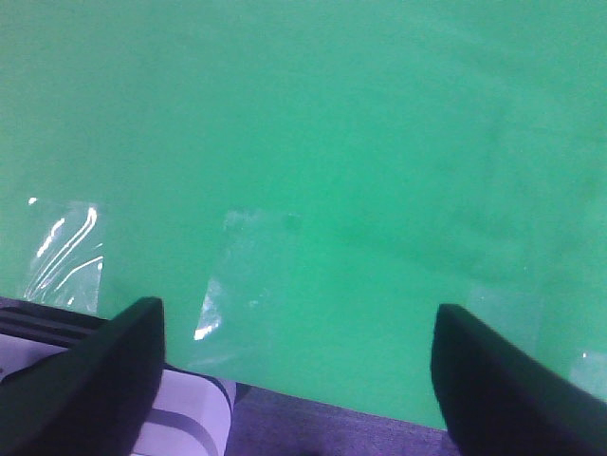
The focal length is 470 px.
Question: Say the depth of the spot at pixel <255, 295>.
Answer: 0.364 m

Question: depth from camera for the spot at pixel <222, 290>
Answer: 0.363 m

Question: Identify whichever of the spot at pixel <386, 129> and the spot at pixel <139, 363> lies farther from the camera.
Answer: the spot at pixel <386, 129>

Question: Depth to the spot at pixel <427, 61>, please.
Answer: 0.376 m

Question: Tell me how far into the scene the spot at pixel <152, 151> sits, measured from the camera.
Answer: 0.360 m

Question: From this vantage point, how far off is the spot at pixel <591, 115>?
Answer: 0.385 m

